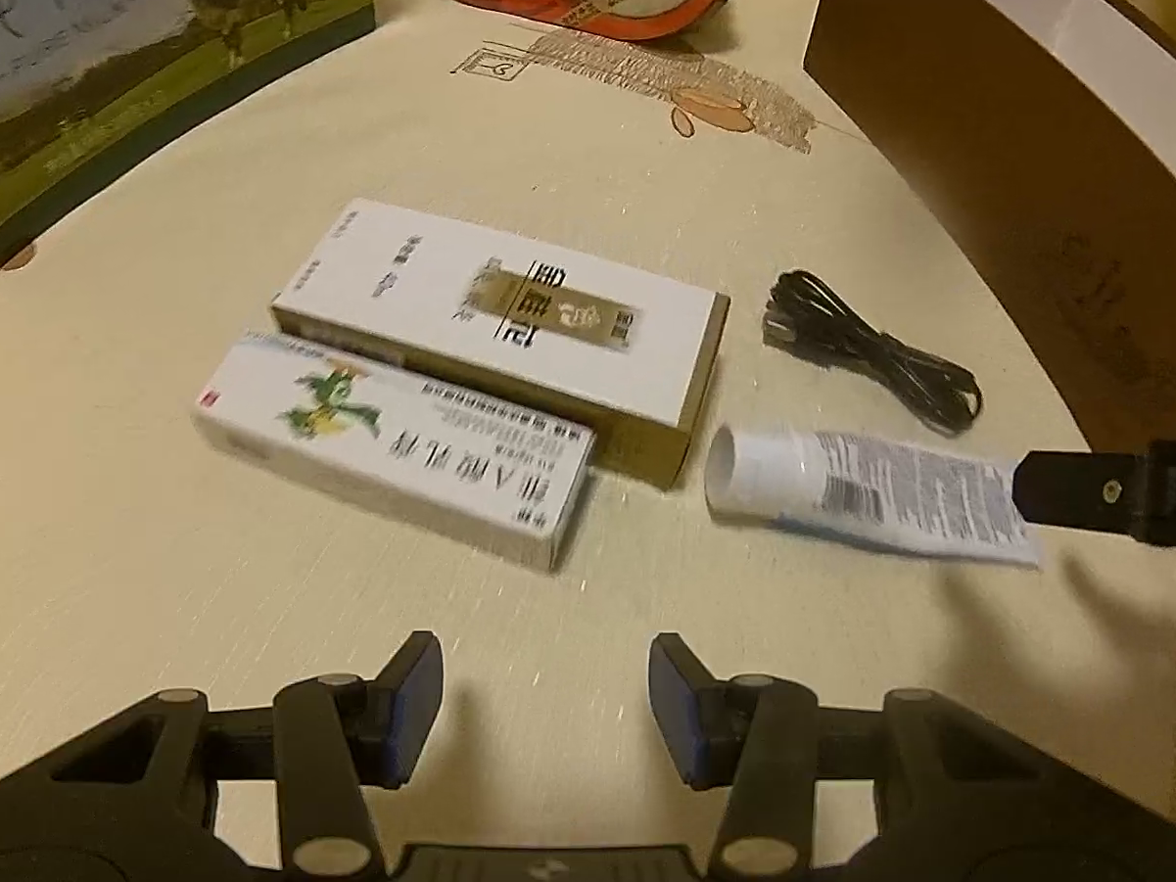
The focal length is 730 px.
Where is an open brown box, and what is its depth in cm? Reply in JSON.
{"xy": [1058, 191], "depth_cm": 24.0}
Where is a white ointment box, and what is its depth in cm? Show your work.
Position in the image: (401, 451)
Opposite edges: (367, 506), (414, 374)
Apparent size = sqrt((414 - 367)^2 + (506 - 374)^2) = 140 px
Physical size: about 4.4 cm
Depth = focal length * physical size / apparent size = 730 * 4.4 / 140 = 22.9 cm
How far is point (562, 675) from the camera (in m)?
0.21
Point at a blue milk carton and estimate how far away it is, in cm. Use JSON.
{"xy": [110, 14], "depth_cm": 25.2}
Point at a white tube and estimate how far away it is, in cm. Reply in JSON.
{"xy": [863, 486], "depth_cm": 22.4}
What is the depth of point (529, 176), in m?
0.32
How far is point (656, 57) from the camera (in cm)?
38.5
